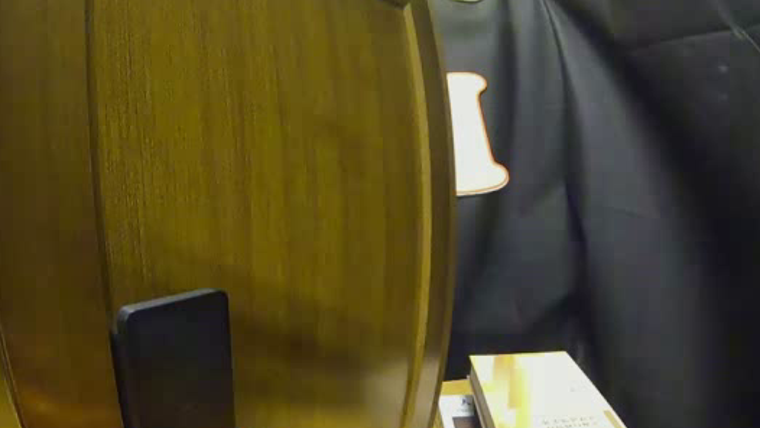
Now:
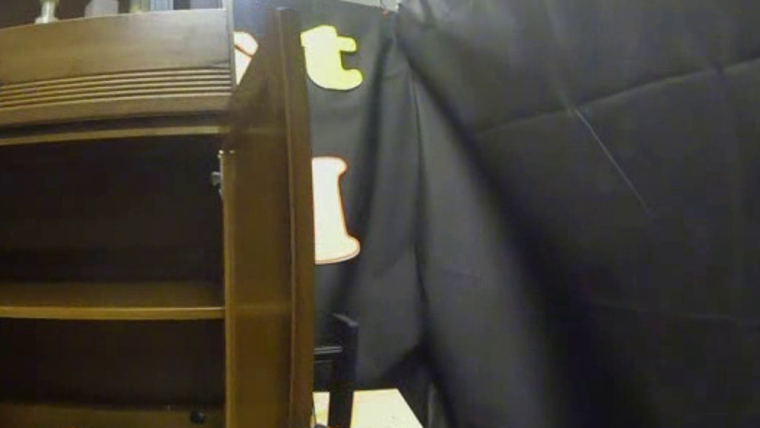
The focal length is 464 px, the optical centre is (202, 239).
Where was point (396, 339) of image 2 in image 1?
[546, 284]
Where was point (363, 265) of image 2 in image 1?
[508, 199]
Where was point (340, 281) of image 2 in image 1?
[483, 216]
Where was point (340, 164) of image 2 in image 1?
[478, 80]
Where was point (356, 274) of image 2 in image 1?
[500, 209]
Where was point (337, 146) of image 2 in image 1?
[471, 62]
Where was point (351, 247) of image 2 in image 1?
[499, 176]
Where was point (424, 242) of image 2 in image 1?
[574, 174]
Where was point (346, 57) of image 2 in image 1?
out of view
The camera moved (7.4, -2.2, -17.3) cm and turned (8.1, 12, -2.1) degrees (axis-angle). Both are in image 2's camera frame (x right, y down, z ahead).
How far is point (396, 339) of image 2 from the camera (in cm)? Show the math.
Match in image 1: (546, 284)
Lens distortion: too large to triangulate
Depth: about 120.4 cm
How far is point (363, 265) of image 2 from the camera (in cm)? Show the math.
Match in image 1: (508, 199)
Lens distortion: too large to triangulate
Depth: about 124.9 cm
